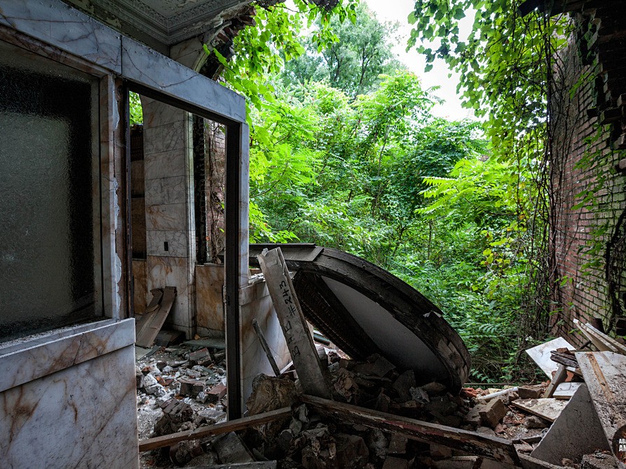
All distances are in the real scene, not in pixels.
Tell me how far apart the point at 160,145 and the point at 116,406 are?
14.9 ft

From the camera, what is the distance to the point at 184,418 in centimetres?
319

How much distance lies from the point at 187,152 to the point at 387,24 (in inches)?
736

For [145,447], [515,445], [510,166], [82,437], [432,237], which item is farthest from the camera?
[432,237]

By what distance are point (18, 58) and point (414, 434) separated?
11.2 feet

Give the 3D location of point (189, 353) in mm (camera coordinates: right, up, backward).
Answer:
(-1828, -1750, -4758)

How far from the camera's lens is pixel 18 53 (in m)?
1.59

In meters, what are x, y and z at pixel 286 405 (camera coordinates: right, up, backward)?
(-0.24, -1.53, -2.92)

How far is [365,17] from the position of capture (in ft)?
62.9

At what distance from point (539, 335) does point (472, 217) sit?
2.47 meters

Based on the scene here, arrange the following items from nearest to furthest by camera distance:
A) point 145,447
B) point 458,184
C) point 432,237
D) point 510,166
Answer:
point 145,447 → point 510,166 → point 458,184 → point 432,237

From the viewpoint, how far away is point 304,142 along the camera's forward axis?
869 centimetres

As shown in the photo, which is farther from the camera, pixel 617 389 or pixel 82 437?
pixel 617 389

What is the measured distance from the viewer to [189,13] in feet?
15.5

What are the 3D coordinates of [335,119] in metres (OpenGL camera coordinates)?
(0.75, 3.90, -11.12)

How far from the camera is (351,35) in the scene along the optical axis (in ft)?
62.1

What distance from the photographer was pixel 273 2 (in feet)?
15.4

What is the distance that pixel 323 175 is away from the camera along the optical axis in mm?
10057

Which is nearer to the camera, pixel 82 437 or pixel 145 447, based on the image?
pixel 82 437

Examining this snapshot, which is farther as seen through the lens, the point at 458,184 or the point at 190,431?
the point at 458,184

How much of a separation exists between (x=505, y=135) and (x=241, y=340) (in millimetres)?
4489

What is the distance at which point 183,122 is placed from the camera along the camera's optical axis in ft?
17.2

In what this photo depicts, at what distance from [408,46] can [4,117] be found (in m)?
4.06
